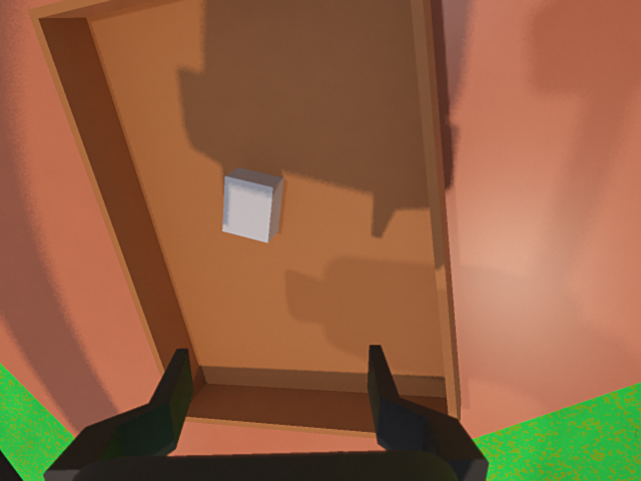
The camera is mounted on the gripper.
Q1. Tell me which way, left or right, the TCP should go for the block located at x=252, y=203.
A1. left

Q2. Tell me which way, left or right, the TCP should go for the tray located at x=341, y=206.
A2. right

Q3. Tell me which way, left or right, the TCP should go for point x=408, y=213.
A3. right

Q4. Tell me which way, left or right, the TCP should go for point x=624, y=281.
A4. right

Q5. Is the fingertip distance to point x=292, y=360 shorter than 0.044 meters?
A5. No.

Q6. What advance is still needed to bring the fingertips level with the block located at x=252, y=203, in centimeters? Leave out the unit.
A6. 6.3

